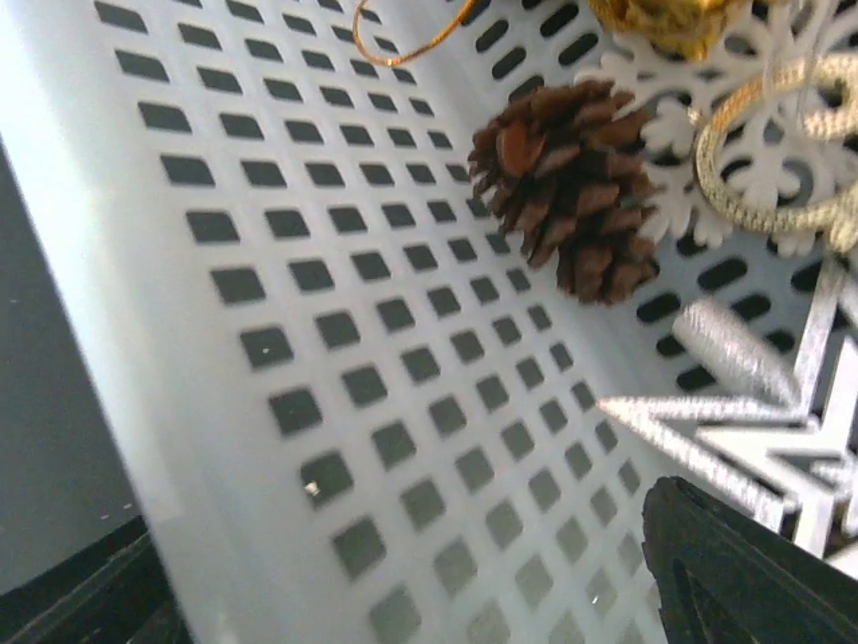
Question: Plotting raw top-origin pixel (x, y) centers on a standard y-up chart, which point sits nearer the chart's top, the silver glitter ornament at (738, 430) or the white snowflake at (791, 148)?
Answer: The silver glitter ornament

Question: In pixel coordinates with the origin at the top-left and y increasing downward, which has the larger y value: the white snowflake at (791, 148) or the silver glitter ornament at (738, 430)?
Answer: The silver glitter ornament

